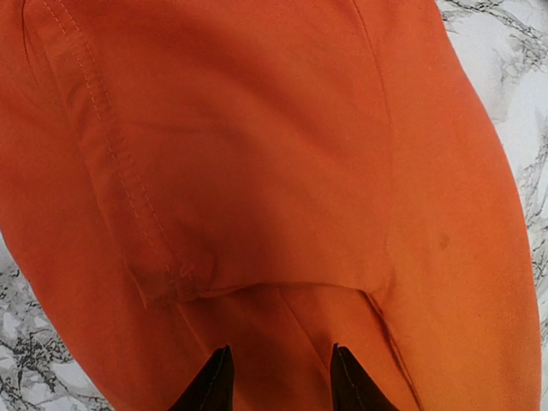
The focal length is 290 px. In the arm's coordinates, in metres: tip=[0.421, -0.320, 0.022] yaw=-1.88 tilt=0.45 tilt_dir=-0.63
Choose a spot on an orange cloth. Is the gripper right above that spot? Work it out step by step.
Orange cloth: pixel (272, 179)
Going straight down, the gripper lands at: (278, 349)
Error right in the image ≈ -0.001 m
Error up in the image ≈ 0.065 m
Image right, in the arm's axes = (cos(yaw), sin(yaw)) = (cos(-1.88), sin(-1.88)) = (-0.304, -0.953)
Image up, in the arm's axes = (-sin(yaw), cos(yaw)) = (0.953, -0.304)
Move = error right × image right + error up × image up = -0.001 × (-0.304, -0.953) + 0.065 × (0.953, -0.304) = (0.062, -0.019) m
New position = tip + move = (0.421, -0.320) + (0.062, -0.019) = (0.483, -0.339) m
Length of the move = √(0.062² + (-0.019)²) = 0.065 m
Lined up (within 0.02 m)? 0.065 ≥ 0.02, so no
